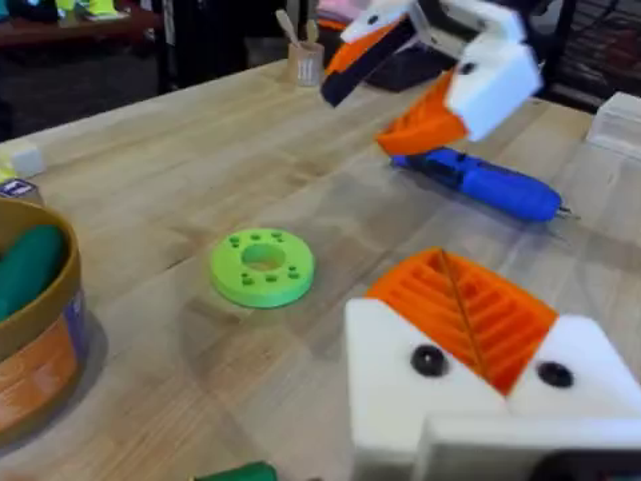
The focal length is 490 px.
Is pixel [163, 434] in front of pixel [278, 162], as seen from the camera? Answer yes or no. yes
Tell me the distance from the camera to pixel [298, 401]. 33.0 centimetres
At what distance from the camera does pixel [223, 324] appear? 37.9 centimetres
